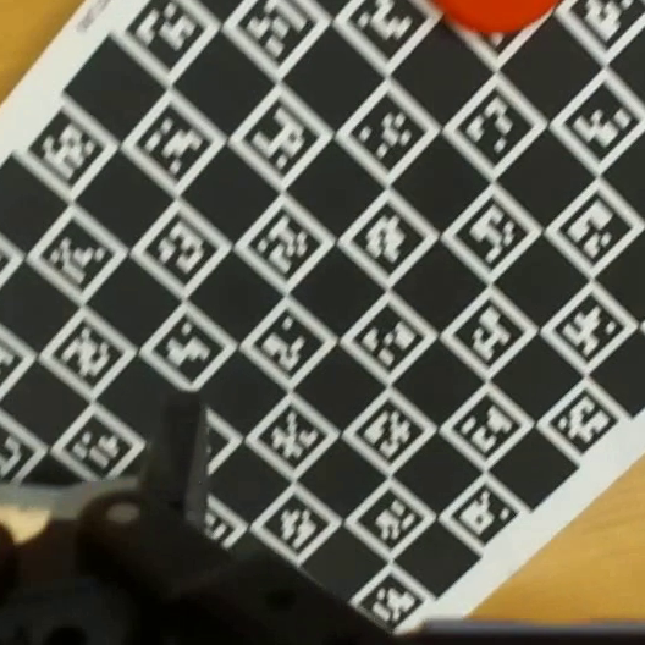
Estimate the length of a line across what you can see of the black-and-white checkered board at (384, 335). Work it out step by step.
True span: about 19.8 cm
Edges: (87, 7), (558, 527)
Span in pixels = sqrt((558 - 87)^2 + (527 - 7)^2) = 702 px
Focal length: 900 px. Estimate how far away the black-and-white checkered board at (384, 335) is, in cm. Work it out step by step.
Distance = focal length * true span / span in pixels = 900 * 19.8 / 702 = 25.4 cm
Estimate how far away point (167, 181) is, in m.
0.24
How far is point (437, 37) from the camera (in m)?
0.23
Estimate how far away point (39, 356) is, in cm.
25.1
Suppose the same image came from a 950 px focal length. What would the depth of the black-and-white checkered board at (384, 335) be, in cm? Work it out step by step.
Distance = focal length * true span / span in pixels = 950 * 19.8 / 702 = 26.8 cm
